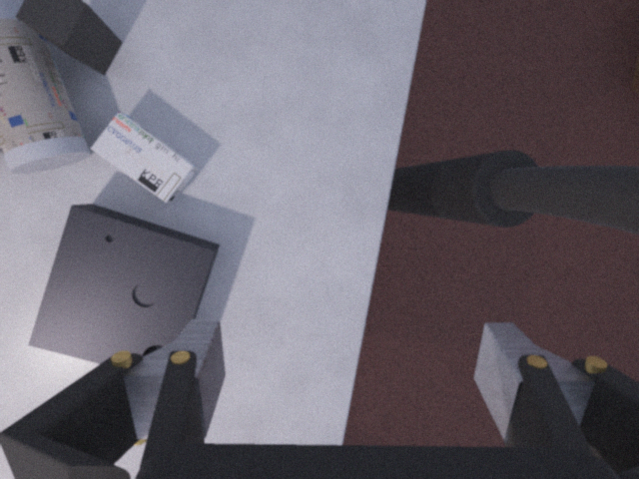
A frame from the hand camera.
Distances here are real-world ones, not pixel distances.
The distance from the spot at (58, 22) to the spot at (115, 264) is 21.2 centimetres.
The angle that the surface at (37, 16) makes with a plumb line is 90°.
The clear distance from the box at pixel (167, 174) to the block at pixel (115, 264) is 2.9 centimetres.
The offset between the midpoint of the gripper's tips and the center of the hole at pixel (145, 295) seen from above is 15.0 centimetres.
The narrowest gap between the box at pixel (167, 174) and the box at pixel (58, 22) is 4.6 centimetres.
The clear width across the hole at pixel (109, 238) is 0.7 centimetres.
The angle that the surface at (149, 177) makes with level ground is 0°.
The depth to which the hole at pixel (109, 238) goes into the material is 0.4 centimetres.
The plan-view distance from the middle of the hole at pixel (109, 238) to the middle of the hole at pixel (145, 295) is 6.4 centimetres.
